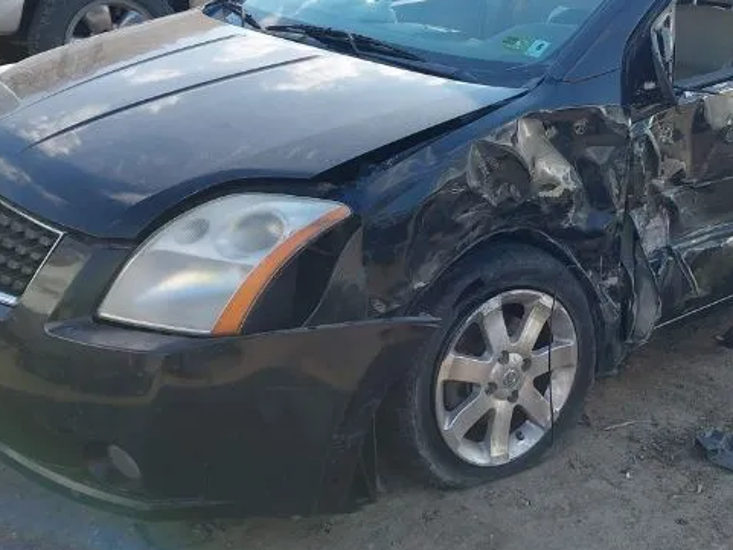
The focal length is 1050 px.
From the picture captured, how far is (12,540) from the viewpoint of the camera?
108 inches

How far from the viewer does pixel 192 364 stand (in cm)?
229

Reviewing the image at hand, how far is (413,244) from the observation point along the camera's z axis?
2495 mm

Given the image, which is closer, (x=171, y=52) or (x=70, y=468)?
(x=70, y=468)

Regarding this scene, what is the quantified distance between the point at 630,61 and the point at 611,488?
123 centimetres

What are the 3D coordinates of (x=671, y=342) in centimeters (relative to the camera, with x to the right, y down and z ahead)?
(117, 26, 395)

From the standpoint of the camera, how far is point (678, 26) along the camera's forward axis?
11.1 ft

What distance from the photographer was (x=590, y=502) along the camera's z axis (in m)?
2.95

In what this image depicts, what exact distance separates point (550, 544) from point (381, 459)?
50cm

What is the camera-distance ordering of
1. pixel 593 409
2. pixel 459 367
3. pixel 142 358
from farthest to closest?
1. pixel 593 409
2. pixel 459 367
3. pixel 142 358

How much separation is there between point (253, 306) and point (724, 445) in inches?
67.4

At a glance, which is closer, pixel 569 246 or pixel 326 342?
pixel 326 342

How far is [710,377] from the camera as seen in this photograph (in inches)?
146

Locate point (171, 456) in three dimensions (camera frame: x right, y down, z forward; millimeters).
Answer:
(-423, 394, 2357)

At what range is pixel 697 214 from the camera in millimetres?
3194

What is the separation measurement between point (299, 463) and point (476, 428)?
0.64 metres

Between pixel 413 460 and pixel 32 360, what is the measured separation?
98cm

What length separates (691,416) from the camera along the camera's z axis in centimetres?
343

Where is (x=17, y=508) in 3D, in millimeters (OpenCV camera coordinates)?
(-910, 608, 2867)

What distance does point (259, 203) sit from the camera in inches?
94.5

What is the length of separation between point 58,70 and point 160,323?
46.8 inches

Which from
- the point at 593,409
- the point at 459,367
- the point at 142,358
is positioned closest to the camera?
the point at 142,358

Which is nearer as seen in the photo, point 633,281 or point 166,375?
point 166,375
